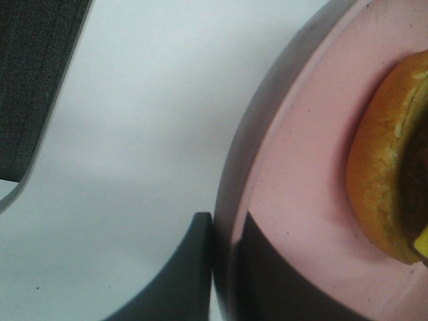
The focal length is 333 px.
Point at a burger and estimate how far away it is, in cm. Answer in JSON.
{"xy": [382, 181], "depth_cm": 13.0}
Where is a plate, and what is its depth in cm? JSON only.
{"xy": [301, 167], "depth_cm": 13.0}
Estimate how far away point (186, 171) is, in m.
0.234
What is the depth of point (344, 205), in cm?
14.6
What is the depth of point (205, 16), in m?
0.204
